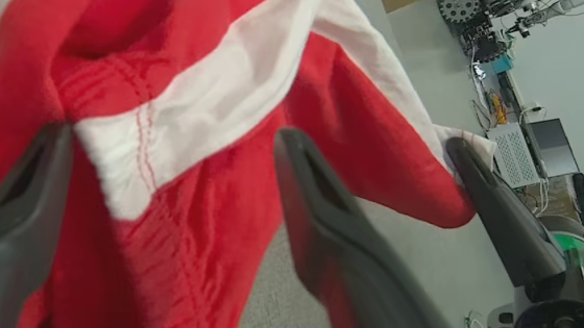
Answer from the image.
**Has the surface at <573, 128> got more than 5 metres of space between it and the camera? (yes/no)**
No.

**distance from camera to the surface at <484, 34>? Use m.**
2.99 metres.

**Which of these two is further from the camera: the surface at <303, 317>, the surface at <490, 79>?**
The surface at <490, 79>.

